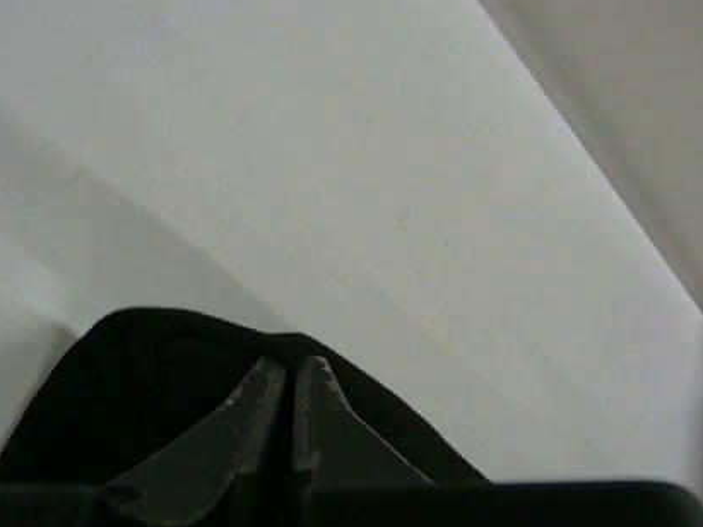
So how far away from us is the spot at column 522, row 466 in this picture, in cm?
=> 44.6
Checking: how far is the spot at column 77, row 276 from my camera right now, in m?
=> 0.253
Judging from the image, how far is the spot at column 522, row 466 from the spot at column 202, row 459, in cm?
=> 40.1
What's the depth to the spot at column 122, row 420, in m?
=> 0.241
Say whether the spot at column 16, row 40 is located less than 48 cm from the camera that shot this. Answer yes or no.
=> Yes
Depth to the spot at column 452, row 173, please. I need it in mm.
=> 446
